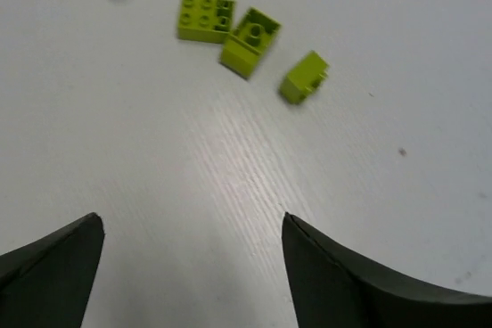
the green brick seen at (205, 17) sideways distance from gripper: 0.3 cm to the right.
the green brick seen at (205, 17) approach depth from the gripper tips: 21.4 cm.
